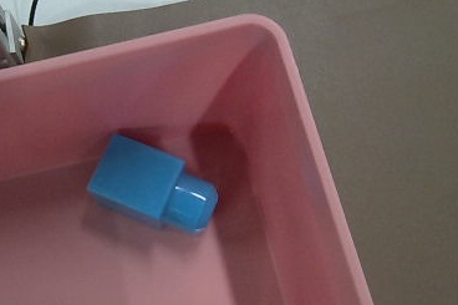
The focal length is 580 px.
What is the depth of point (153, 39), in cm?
21.8
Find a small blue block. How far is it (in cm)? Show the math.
Location: (140, 179)
Edges: (100, 164), (212, 211)
Apparent size = sqrt((212 - 100)^2 + (211 - 164)^2) = 121 px
Actual size ≈ 5.8 cm
Depth = focal length * actual size / apparent size = 580 * 5.8 / 121 = 27.8 cm
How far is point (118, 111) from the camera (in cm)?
26.3
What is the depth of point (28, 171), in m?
0.307
